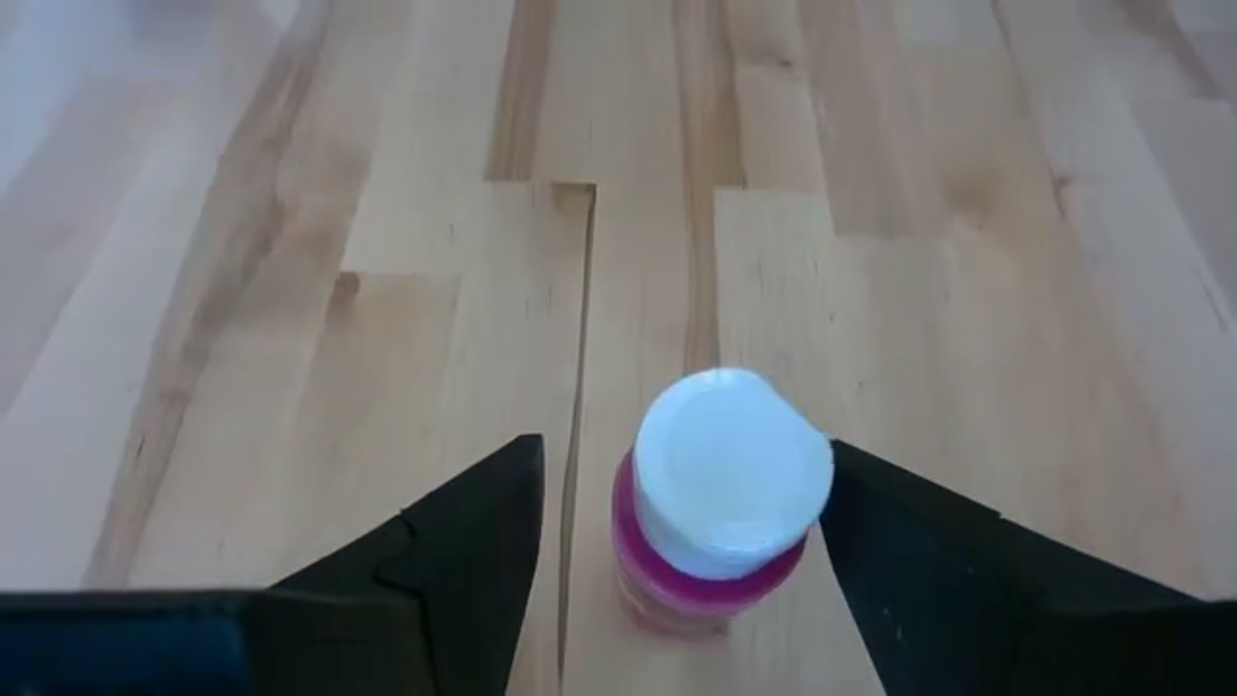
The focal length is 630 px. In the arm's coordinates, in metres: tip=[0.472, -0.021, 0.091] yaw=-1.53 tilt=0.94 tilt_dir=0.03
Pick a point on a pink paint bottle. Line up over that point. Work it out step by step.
Pink paint bottle: pixel (710, 507)
Going straight down, the gripper lands at: (681, 462)
Error right in the picture ≈ 0.001 m
Error up in the picture ≈ -0.017 m
Picture right, in the arm's axes = (cos(yaw), sin(yaw)) = (cos(-1.53), sin(-1.53)) = (0.041, -0.999)
Picture up, in the arm's axes = (-sin(yaw), cos(yaw)) = (0.999, 0.041)
Move = error right × picture right + error up × picture up = 0.001 × (0.041, -0.999) + (-0.017) × (0.999, 0.041) = (-0.017, -0.002) m
Goal = tip + move = (0.472, -0.021) + (-0.017, -0.002) = (0.455, -0.023) m
Distance to move = √((-0.017)² + (-0.002)²) = 0.017 m
Lined up to begin with (within 0.02 m)? 0.017 < 0.02, so yes
